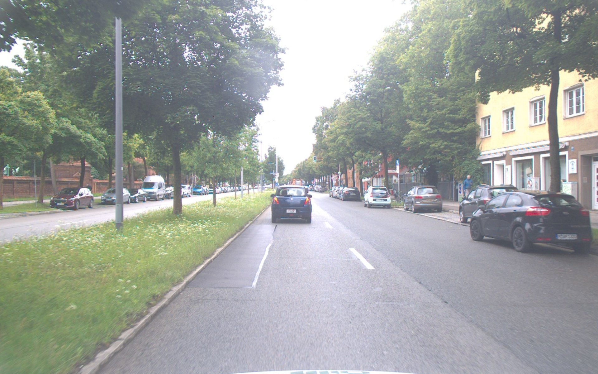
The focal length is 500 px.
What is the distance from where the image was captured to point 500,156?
3331cm

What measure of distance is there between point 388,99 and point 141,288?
39.8 metres

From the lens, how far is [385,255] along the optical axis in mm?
11054

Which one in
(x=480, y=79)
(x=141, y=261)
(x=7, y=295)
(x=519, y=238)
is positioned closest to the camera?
(x=7, y=295)

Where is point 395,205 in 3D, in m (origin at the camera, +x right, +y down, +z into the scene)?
(6.85, 1.53, 37.48)

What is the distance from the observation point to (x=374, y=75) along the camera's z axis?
4420cm

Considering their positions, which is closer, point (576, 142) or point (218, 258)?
point (218, 258)

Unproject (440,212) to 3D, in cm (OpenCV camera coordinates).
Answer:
(792, 157, 2922)

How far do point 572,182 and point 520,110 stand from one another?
23.5ft

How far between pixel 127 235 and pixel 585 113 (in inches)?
868

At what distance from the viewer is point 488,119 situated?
3576 centimetres

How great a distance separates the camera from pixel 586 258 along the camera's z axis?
11.1 metres

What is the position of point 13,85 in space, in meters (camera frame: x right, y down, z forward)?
(-17.46, -5.63, 30.24)

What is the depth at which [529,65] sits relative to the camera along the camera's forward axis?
15549mm

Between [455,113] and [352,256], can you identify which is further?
[455,113]

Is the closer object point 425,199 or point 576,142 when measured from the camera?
point 576,142

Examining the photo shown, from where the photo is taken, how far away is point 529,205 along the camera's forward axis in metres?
12.1

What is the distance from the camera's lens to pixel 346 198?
53351mm

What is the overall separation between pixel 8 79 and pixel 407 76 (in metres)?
29.7

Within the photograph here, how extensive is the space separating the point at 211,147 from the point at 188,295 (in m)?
19.6

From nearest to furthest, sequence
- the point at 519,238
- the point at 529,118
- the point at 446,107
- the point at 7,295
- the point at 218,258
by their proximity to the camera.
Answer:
the point at 7,295 → the point at 218,258 → the point at 519,238 → the point at 529,118 → the point at 446,107

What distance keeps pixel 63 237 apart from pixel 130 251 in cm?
272

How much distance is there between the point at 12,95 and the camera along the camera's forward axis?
30.7m
